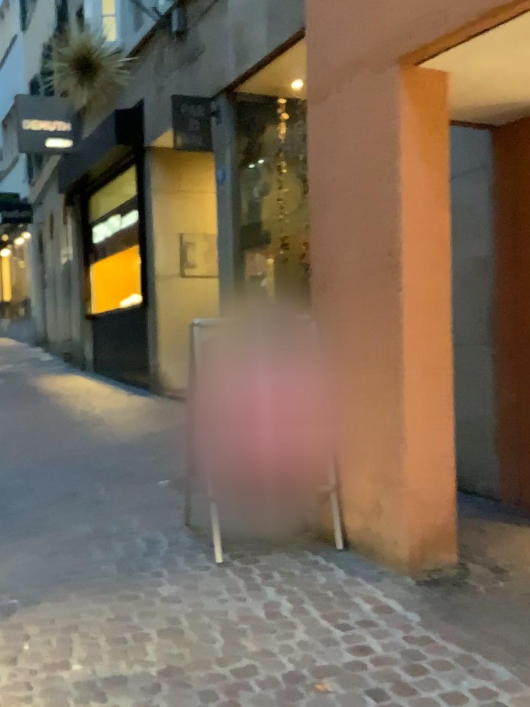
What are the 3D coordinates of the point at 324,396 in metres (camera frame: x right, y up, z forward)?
(0.29, -0.21, 4.33)

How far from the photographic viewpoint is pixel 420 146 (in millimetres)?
3944

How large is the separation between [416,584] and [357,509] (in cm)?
49

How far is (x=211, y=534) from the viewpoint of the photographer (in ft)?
13.7

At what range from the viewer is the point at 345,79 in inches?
163

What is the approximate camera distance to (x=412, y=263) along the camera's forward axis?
3.95 m

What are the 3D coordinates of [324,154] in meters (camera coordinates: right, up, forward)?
(0.28, 0.95, 4.33)

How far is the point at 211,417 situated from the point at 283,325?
22.8 inches

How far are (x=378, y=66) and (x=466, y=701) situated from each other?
8.57 feet

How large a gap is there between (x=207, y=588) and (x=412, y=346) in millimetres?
1370

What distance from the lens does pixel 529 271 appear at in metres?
4.82

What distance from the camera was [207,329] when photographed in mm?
4387

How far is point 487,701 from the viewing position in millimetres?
2730

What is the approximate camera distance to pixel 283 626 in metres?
3.33

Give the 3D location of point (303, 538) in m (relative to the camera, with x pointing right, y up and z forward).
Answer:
(0.19, -0.92, 4.41)

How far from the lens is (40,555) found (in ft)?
13.6
